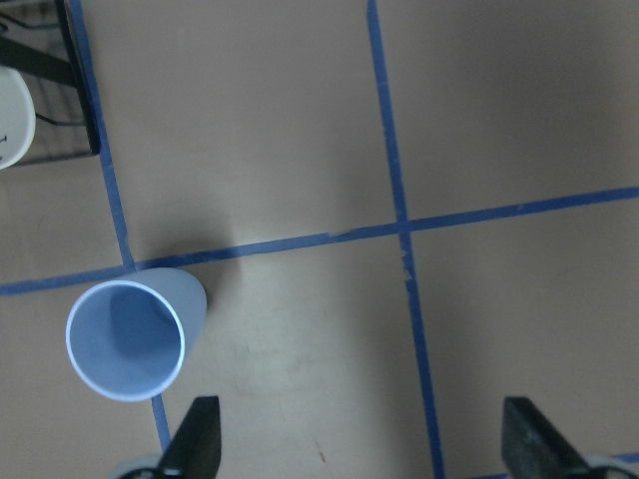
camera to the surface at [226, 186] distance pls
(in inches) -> Depth: 13.7 in.
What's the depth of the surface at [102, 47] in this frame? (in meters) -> About 0.338 m.
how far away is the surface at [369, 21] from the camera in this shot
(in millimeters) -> Looks like 334 mm.
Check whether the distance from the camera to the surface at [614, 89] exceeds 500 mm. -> No.
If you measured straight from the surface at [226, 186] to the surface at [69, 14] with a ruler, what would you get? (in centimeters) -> My estimate is 16.7 cm.
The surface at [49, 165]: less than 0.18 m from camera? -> No.
